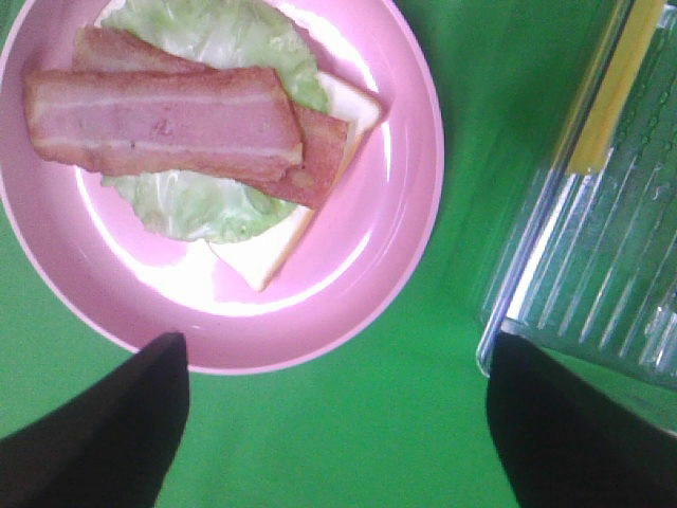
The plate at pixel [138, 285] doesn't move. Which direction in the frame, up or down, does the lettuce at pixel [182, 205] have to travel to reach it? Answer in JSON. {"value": "down"}
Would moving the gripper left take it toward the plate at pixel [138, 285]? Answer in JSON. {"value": true}
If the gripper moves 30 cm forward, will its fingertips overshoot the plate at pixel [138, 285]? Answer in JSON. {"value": true}
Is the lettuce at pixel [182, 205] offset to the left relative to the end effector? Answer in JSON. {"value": true}
